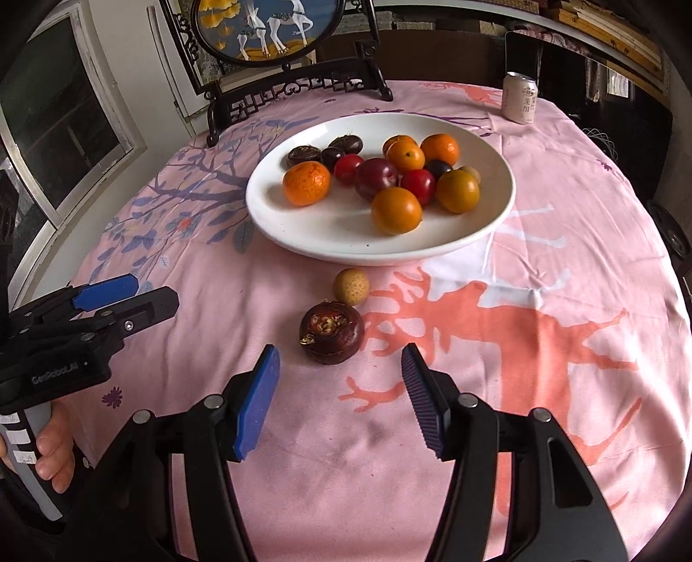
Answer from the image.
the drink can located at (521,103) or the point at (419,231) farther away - The drink can located at (521,103).
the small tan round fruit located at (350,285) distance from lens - 6.7 inches.
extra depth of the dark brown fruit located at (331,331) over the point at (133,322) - 2.0 inches.
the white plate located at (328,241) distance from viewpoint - 8.3 inches.
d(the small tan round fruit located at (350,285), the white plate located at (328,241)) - 2.2 inches.
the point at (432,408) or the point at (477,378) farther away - The point at (477,378).
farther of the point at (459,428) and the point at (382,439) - The point at (382,439).
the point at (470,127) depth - 12.1 inches.
